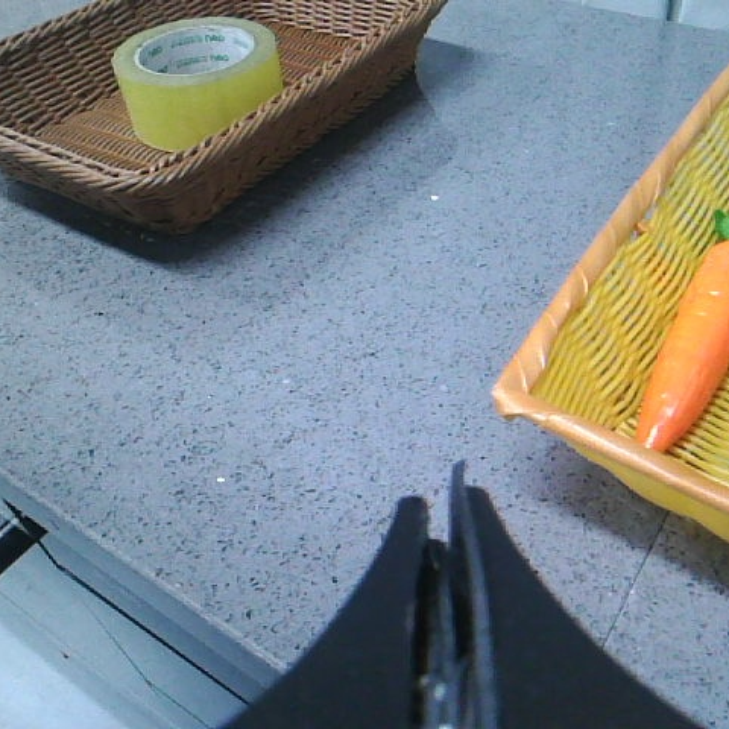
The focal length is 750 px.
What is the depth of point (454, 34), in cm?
67.6
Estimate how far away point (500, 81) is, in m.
0.608
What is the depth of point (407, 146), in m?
0.540
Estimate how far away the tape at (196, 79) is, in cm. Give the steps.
True size ≈ 10.7 cm
Edges: (125, 102), (278, 53)
Size in the image = √((278 − 125)² + (102 − 53)²) = 161 px
Distance from the camera = focal length × true size / size in the image = 750 × 10.7 / 161 = 49.8 cm
